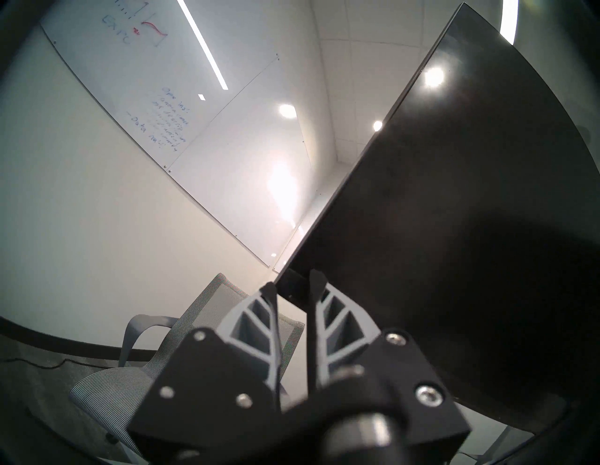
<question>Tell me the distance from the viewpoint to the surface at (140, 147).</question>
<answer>about 105.7 cm</answer>
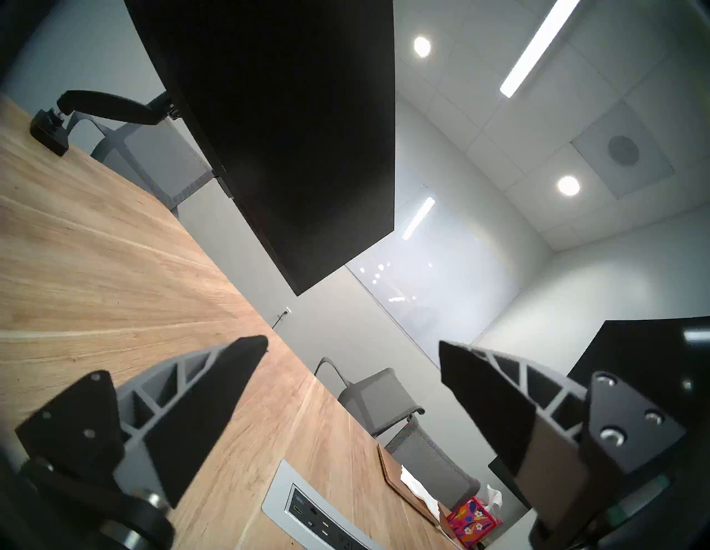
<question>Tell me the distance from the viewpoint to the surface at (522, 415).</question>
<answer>about 6.5 cm</answer>
